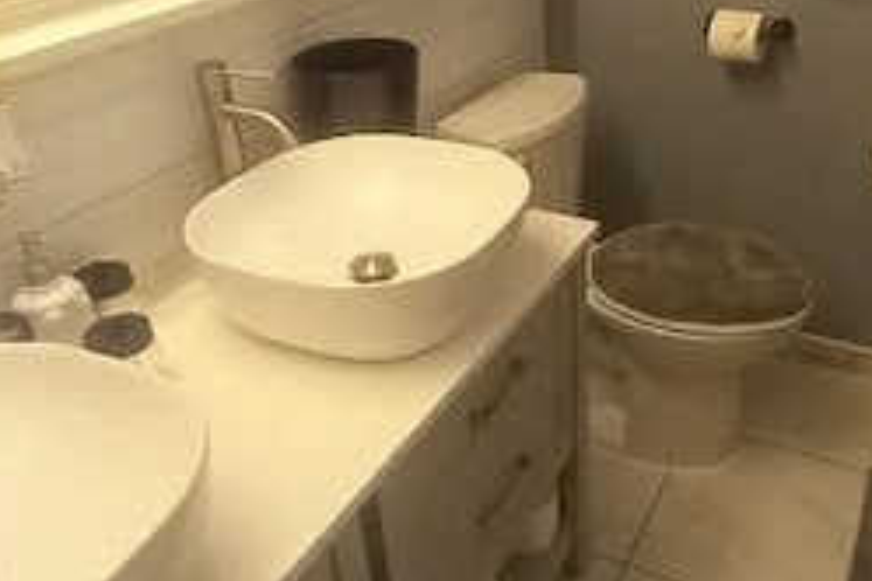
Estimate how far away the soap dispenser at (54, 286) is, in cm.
100.0
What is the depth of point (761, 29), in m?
1.95
